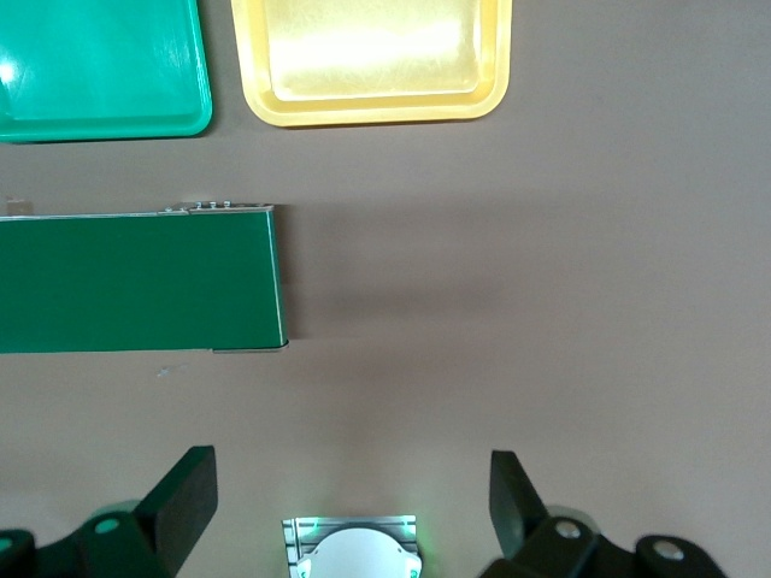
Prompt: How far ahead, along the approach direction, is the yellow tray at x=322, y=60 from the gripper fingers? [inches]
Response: about 13.6 inches

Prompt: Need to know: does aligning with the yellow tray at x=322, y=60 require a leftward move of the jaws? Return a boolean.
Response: true

